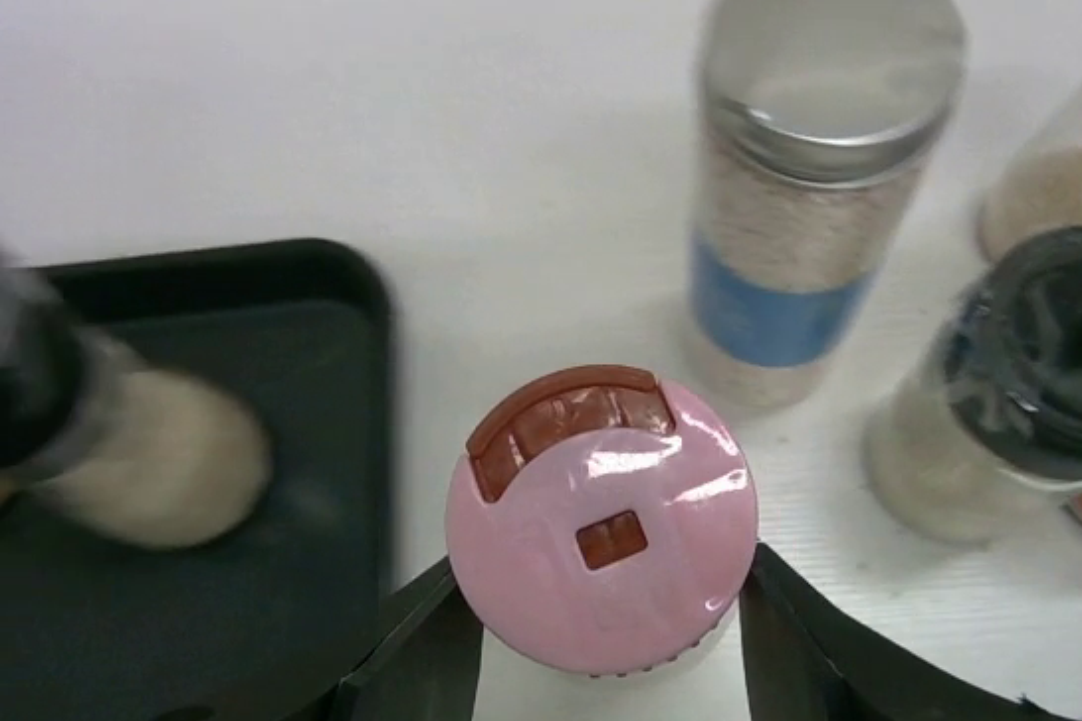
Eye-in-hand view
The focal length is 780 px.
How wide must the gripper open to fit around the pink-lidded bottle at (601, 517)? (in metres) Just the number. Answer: 0.048
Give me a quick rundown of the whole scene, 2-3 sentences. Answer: A gripper is at the bottom of the view, with its dark fingers on either side of a round pink and reddish-brown lid. Several clear containers with pale contents stand around it on a light surface, one with a silver lid and a blue band. On the left, another container with pale contents is in or over a dark tray.
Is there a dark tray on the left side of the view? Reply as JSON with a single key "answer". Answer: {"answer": "yes"}
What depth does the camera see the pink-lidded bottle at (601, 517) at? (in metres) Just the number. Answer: 0.116
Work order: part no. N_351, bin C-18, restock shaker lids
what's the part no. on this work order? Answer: The part number is N_351.
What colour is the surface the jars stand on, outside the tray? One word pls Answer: White
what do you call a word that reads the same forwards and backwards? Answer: A palindrome
